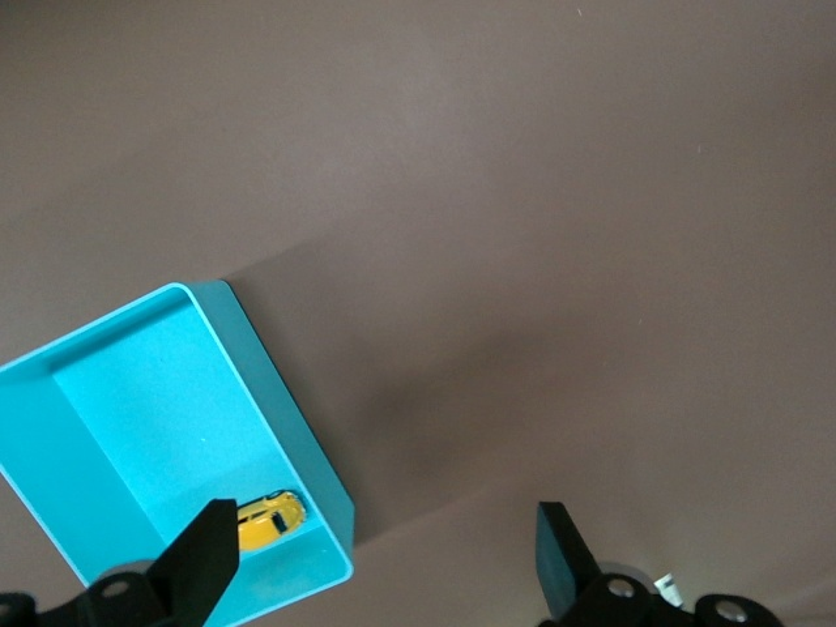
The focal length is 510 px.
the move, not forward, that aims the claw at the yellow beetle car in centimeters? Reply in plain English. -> In the plane normal to the approach direction, the tool must move to align with the yellow beetle car by 14.5 cm left and 17.1 cm down.
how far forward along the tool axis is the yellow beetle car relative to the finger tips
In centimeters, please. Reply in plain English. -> The forward distance from the fingertips along the approach axis to the yellow beetle car is 33.8 cm.
